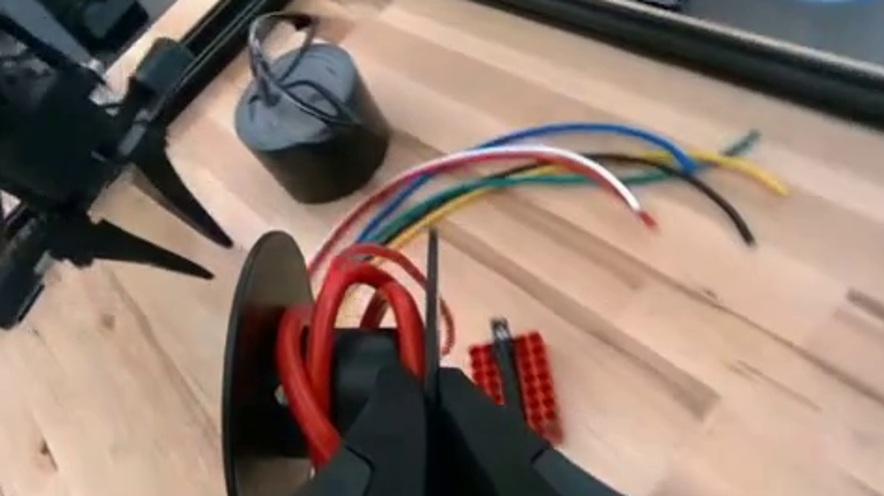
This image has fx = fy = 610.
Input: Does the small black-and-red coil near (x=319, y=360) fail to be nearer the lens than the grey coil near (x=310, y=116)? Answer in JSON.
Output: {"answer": "no"}
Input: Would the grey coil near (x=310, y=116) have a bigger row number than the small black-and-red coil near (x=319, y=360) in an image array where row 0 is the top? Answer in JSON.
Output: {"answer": "no"}
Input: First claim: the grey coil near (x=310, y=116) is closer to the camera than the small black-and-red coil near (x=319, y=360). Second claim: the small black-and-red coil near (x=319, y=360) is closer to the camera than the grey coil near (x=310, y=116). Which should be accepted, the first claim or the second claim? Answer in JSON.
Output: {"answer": "the second claim"}
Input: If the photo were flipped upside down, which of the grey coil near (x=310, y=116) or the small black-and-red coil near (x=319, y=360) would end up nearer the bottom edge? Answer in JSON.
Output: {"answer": "the grey coil"}
